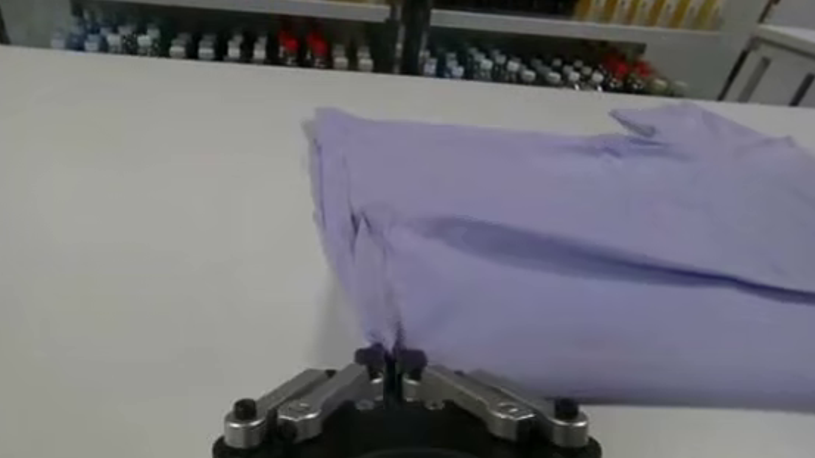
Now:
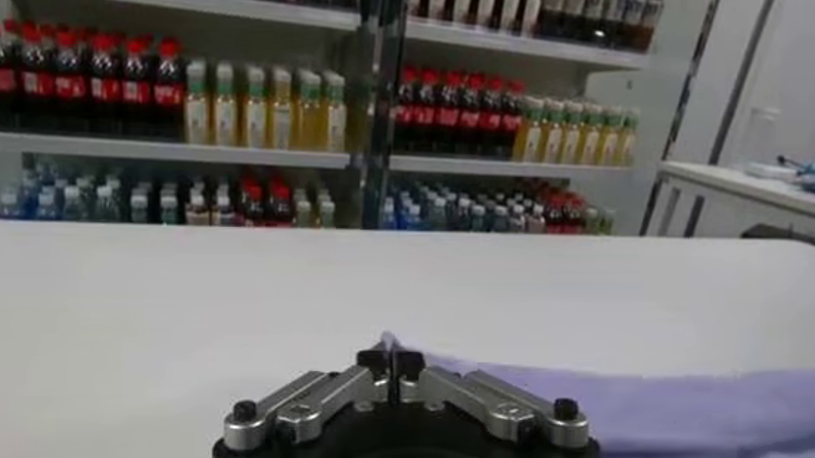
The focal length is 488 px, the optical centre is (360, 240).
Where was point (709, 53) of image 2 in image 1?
out of view
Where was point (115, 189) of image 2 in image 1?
[155, 38]
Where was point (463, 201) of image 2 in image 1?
[512, 64]
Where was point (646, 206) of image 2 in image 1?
[726, 80]
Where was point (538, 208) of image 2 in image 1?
[597, 76]
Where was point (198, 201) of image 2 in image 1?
[234, 53]
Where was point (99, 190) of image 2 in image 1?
[140, 39]
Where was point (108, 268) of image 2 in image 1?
[97, 91]
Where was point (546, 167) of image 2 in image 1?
[613, 28]
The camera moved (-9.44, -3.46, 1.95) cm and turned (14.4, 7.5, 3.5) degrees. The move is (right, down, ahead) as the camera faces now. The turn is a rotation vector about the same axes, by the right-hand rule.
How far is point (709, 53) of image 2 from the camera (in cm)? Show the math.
Same point in image 1: out of view, so can't triangulate
Depth by eye ≈ 222.5 cm
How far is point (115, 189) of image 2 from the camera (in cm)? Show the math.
Same point in image 1: (155, 38)
Lens distortion: small
Corrected for the turn = (155, 38) rotated by (-14.4, -7.5, -3.5) degrees = (83, 177)
Shift in x = 83 − 115 = -32 px
Pixels from centre = 83 − 360 = -277 px
Depth = (focal length × move right − pixels from centre × move ahead) / shift = (488 × (-9.44) − (-277) × 1.95) / (-32) = (-4606.72 − (-540.15)) / (-32) = -4066.57 / (-32) = 127.1 cm
